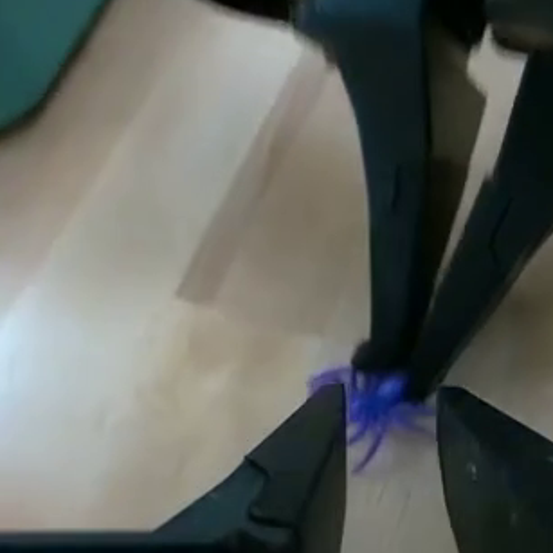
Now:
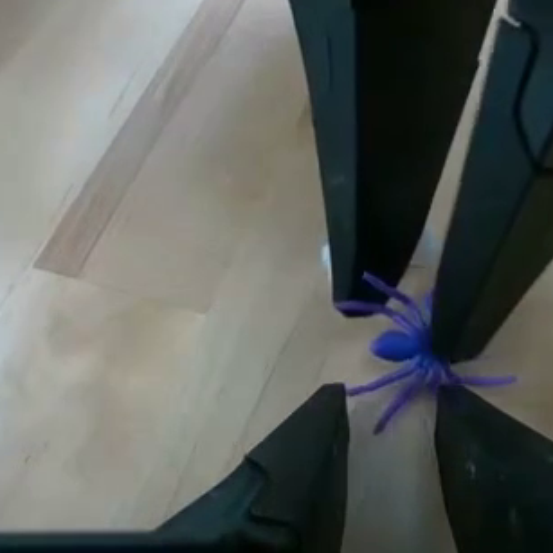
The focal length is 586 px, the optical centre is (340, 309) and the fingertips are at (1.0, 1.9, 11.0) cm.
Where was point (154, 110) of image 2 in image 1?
[259, 168]
